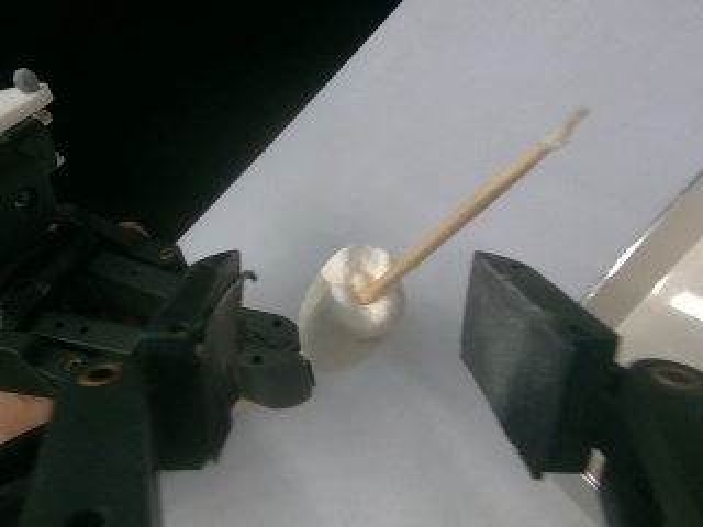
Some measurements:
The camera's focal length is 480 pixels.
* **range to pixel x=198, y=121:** 96.6cm
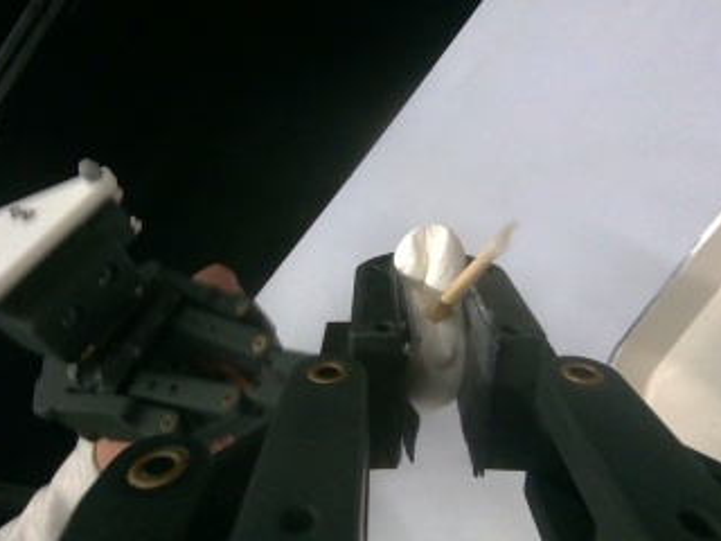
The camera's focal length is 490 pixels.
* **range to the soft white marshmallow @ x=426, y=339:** 9.3cm
